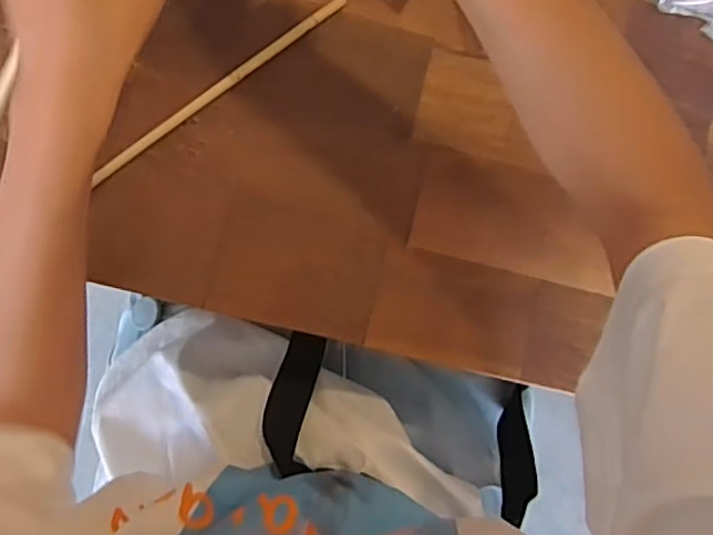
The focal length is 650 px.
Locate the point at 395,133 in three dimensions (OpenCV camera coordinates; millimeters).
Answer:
(28, -97, 459)

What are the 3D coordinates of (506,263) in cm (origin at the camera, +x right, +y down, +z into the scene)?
(10.9, -0.4, 47.8)

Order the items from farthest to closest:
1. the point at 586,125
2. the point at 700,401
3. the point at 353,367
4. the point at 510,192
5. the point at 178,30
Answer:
the point at 353,367
the point at 510,192
the point at 178,30
the point at 586,125
the point at 700,401

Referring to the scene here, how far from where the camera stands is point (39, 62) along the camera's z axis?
28.4cm

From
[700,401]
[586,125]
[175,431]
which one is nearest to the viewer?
[700,401]

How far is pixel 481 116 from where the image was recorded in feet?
1.534

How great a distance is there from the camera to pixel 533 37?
315 millimetres

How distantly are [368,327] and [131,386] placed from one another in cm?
23.6

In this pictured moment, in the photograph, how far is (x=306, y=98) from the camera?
0.447 metres

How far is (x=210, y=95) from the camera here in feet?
1.413

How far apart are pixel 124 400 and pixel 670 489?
436 millimetres

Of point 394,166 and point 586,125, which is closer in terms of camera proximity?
point 586,125

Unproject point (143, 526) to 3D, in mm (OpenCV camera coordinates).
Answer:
(-110, 132, 345)

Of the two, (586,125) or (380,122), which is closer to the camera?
(586,125)

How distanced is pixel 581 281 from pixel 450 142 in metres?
0.142

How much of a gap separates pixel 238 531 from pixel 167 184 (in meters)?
0.218

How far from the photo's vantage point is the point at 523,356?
47.7cm

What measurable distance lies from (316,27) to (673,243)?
0.271 m

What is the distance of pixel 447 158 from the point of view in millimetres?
465

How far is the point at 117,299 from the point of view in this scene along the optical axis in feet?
2.150

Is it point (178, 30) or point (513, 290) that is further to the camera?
point (513, 290)

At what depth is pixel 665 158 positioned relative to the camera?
0.331 m

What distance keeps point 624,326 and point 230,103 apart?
281 millimetres
